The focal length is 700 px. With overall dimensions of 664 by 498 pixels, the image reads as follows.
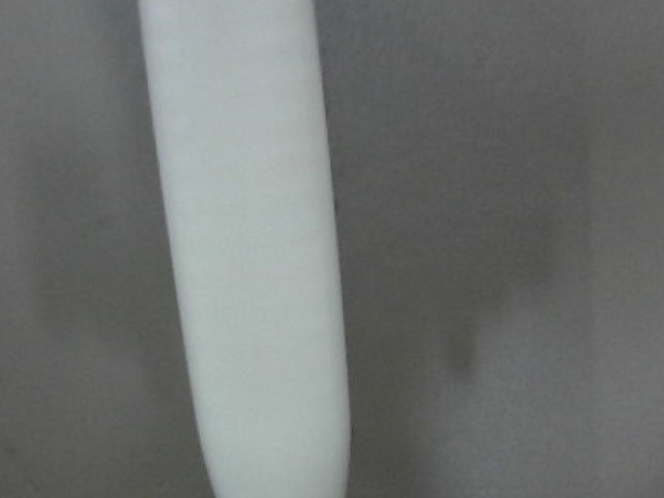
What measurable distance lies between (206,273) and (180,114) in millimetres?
37

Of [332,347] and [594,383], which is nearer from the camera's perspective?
[332,347]

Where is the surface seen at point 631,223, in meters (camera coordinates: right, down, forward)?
(0.092, -0.008, 0.221)

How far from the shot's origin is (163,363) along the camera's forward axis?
22.9 cm

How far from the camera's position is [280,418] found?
172mm

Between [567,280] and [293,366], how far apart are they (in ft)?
0.33

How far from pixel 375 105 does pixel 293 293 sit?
2.96 inches

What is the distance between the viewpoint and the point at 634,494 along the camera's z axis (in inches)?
9.25

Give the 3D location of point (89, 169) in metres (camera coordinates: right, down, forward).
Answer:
(-0.076, -0.025, 0.219)

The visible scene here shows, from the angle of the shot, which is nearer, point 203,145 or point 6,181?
point 203,145

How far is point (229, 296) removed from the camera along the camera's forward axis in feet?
0.55

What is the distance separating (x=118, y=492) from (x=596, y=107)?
198 millimetres

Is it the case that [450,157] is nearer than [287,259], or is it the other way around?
[287,259]

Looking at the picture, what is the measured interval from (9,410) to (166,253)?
3.06 inches

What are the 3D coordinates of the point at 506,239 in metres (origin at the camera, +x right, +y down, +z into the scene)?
(0.054, -0.003, 0.222)

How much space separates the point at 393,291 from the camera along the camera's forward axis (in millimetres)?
224

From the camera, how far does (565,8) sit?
21.1 centimetres

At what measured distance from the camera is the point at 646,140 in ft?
0.71

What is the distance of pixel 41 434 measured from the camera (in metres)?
0.23

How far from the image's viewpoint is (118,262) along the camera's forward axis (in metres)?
0.22

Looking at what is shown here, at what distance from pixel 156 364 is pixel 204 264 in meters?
0.08
